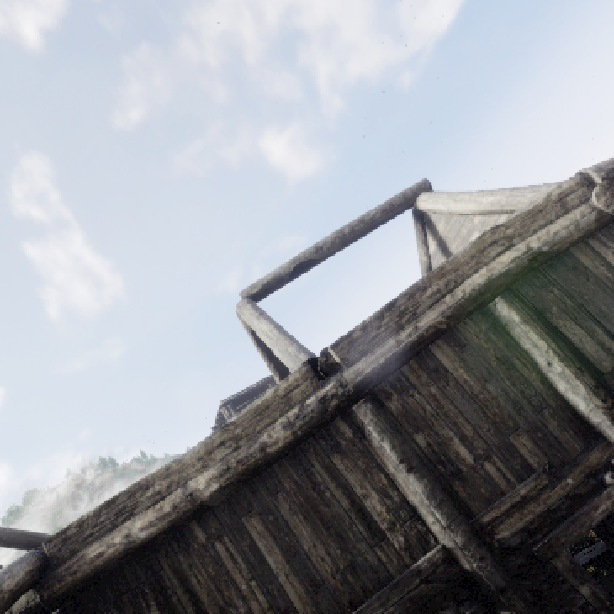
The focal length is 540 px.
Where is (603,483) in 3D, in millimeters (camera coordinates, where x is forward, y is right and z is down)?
(6677, 3650, 2222)

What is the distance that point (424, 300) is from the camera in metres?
7.60

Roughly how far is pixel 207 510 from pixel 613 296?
609 centimetres

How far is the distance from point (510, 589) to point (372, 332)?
3.60m

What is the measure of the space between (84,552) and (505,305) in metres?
6.45

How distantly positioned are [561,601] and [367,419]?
310 cm

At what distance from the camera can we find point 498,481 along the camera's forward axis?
22.0 ft

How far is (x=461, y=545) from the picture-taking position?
6.32m

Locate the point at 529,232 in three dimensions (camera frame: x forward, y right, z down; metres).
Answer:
(7.88, 3.05, -0.96)

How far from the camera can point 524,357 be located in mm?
7283

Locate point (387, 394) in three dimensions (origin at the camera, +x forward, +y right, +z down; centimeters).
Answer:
(721, 107, 121)

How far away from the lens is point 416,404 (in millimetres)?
7120

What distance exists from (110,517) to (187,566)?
4.07ft

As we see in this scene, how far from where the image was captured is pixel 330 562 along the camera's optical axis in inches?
254

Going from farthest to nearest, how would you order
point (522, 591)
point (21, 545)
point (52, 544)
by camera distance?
point (21, 545) → point (52, 544) → point (522, 591)

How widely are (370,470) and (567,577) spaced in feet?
8.51

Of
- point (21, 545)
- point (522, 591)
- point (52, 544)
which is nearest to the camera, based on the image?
point (522, 591)

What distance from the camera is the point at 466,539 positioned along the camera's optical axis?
20.8 feet

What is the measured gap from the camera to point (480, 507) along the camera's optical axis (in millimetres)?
6599

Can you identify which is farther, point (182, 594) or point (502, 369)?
point (502, 369)

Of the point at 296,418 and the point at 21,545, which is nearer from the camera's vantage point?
the point at 296,418

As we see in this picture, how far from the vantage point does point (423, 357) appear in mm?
7346
